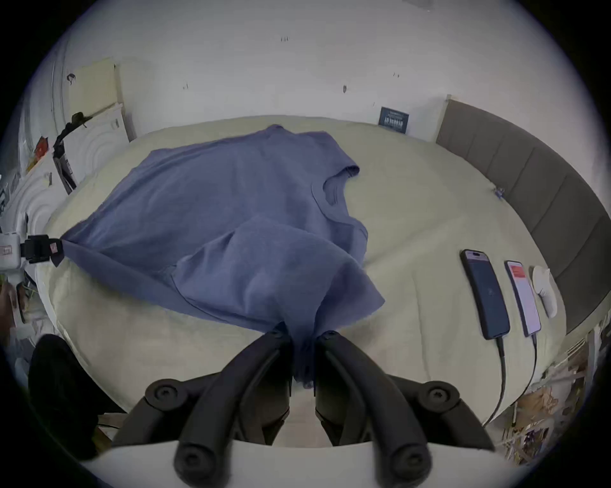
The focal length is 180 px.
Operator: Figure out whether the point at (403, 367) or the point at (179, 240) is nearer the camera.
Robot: point at (403, 367)
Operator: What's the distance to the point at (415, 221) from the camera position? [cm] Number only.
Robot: 25.4
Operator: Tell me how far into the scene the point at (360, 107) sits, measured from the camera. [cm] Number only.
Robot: 78.3
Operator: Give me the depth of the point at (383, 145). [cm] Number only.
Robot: 50.8
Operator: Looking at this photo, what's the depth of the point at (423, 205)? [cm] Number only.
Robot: 28.5
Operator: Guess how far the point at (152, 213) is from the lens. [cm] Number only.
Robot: 22.0
